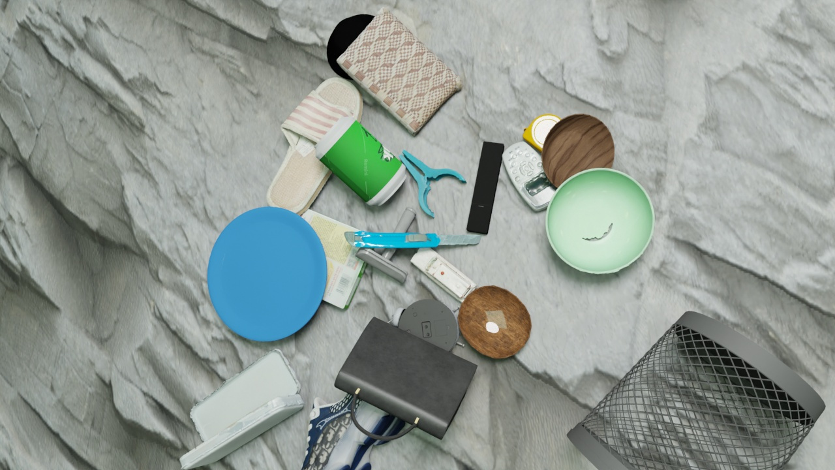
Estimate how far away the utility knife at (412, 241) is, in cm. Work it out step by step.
Edges: (346, 239), (479, 242)
Physical size across the line of sight ≈ 21.1 cm
Size in the image = √((479 - 346)² + (242 - 239)²) = 133 px
Focal length ≈ 600 px
Depth = focal length × physical size / size in the image = 600 × 21.1 / 133 = 95.2 cm
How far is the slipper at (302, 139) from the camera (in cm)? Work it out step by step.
Edges: (344, 79), (275, 206)
Physical size across the line of sight ≈ 24.8 cm
Size in the image = √((344 - 275)² + (206 - 79)²) = 145 px
Depth = focal length × physical size / size in the image = 600 × 24.8 / 145 = 102.6 cm
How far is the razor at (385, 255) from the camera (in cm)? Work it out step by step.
Edges: (414, 210), (378, 270)
Physical size across the line of sight ≈ 11.5 cm
Size in the image = √((414 - 378)² + (270 - 210)²) = 70 px
Depth = focal length × physical size / size in the image = 600 × 11.5 / 70 = 98.6 cm
